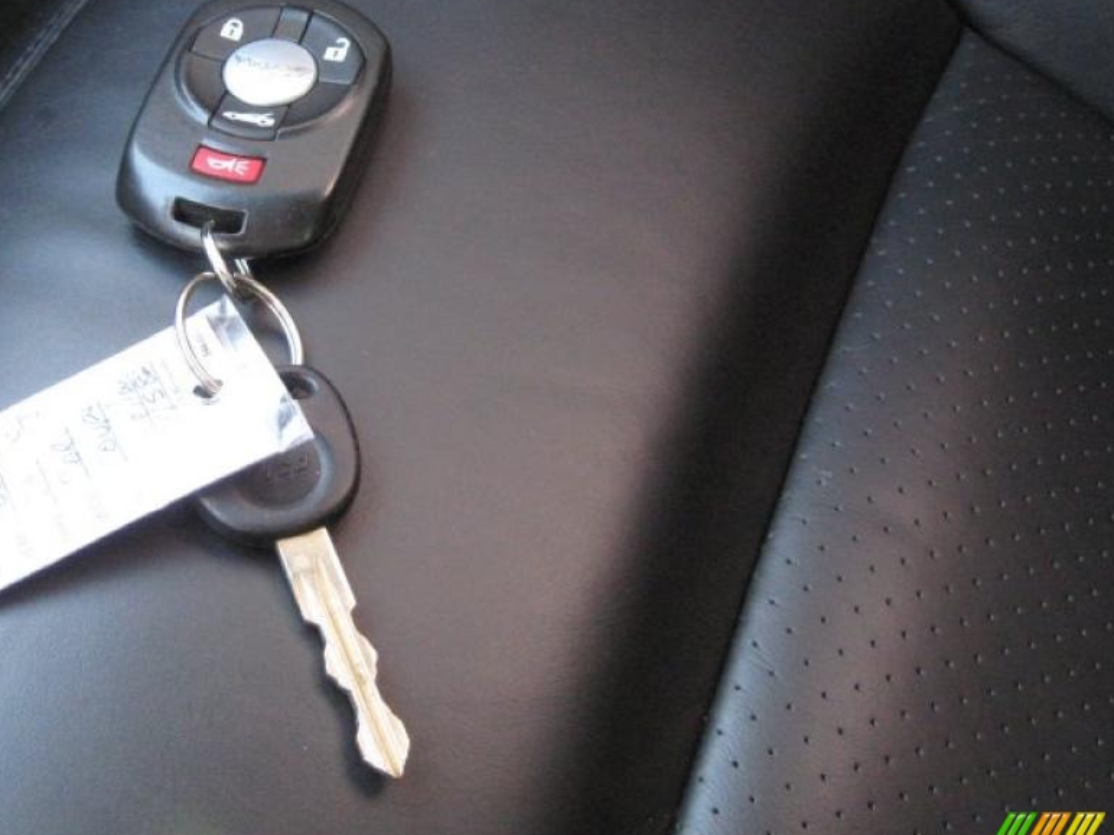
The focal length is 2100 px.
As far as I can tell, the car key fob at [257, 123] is 403 mm from the camera.
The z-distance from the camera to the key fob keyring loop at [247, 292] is 394 mm.
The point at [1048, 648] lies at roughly 423 mm from the camera.
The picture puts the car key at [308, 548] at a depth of 372 mm.
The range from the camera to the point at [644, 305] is 412 mm.
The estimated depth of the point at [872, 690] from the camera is 409 mm.
